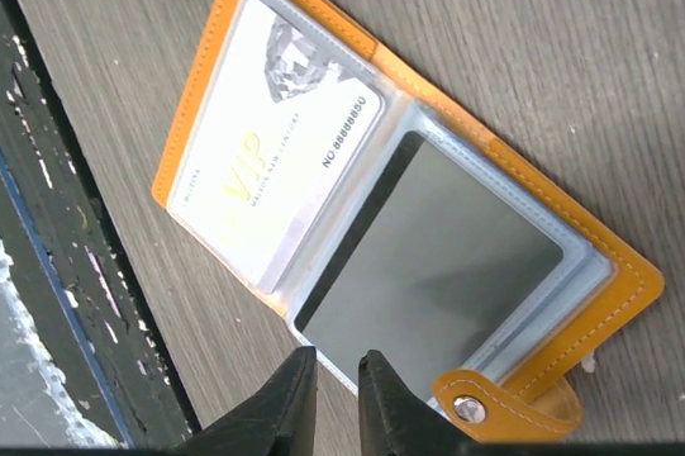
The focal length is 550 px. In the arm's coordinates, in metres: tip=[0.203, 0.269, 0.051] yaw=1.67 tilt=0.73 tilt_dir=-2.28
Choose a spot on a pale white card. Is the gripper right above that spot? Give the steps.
Pale white card: at (271, 148)
Spot straight below the gripper: (389, 318)
Offset right in the image: about -0.044 m
Offset up in the image: about 0.051 m
Image right, in the arm's axes = (cos(yaw), sin(yaw)) = (cos(1.67), sin(1.67)) = (-0.099, 0.995)
Image up, in the arm's axes = (-sin(yaw), cos(yaw)) = (-0.995, -0.099)
Move = offset right * image right + offset up * image up = -0.044 * (-0.099, 0.995) + 0.051 * (-0.995, -0.099) = (-0.046, -0.049) m
Target = tip + move = (0.203, 0.269) + (-0.046, -0.049) = (0.157, 0.220) m
Distance to move = sqrt((-0.046)^2 + (-0.049)^2) = 0.067 m
Lined up (within 0.02 m)? 0.067 >= 0.02, so no
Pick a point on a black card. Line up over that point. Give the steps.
Black card: at (422, 270)
Spot straight below the gripper: (389, 318)
Offset right in the image: about 0.011 m
Offset up in the image: about 0.019 m
Image right, in the arm's axes = (cos(yaw), sin(yaw)) = (cos(1.67), sin(1.67)) = (-0.099, 0.995)
Image up, in the arm's axes = (-sin(yaw), cos(yaw)) = (-0.995, -0.099)
Move = offset right * image right + offset up * image up = 0.011 * (-0.099, 0.995) + 0.019 * (-0.995, -0.099) = (-0.020, 0.009) m
Target = tip + move = (0.203, 0.269) + (-0.020, 0.009) = (0.183, 0.278) m
Distance to move = sqrt((-0.020)^2 + 0.009^2) = 0.022 m
Already lined up (within 0.02 m)? 0.022 >= 0.02, so no
